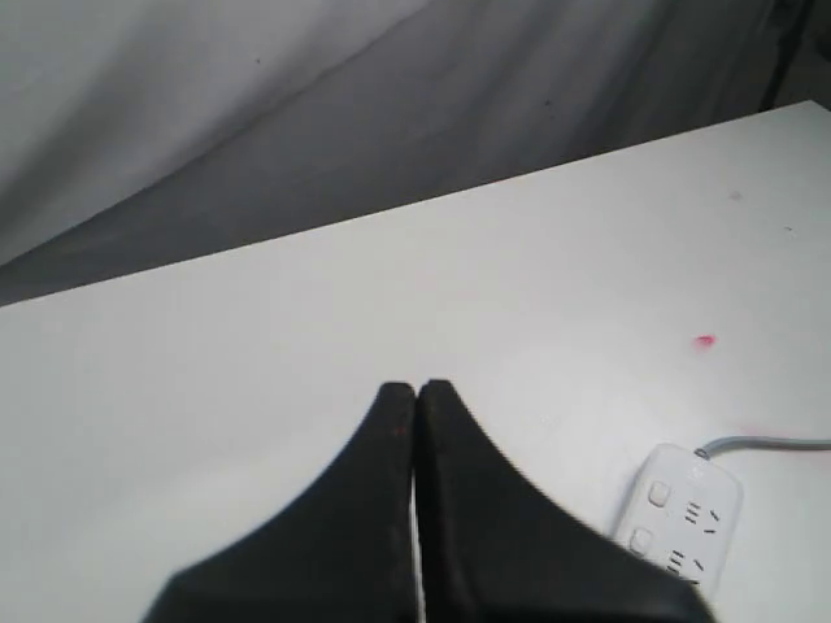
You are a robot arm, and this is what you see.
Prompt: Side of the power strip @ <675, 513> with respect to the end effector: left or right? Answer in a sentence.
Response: From the hand's current position, the power strip @ <675, 513> is to the right.

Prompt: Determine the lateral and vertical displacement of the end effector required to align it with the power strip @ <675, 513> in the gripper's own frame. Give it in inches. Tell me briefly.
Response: The gripper should go 7.8in right and 10.3in down.

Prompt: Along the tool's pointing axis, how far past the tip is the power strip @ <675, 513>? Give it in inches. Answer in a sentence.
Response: Moving straight along its axis, the tool tip reaches the level of the power strip @ <675, 513> after 11.6in.

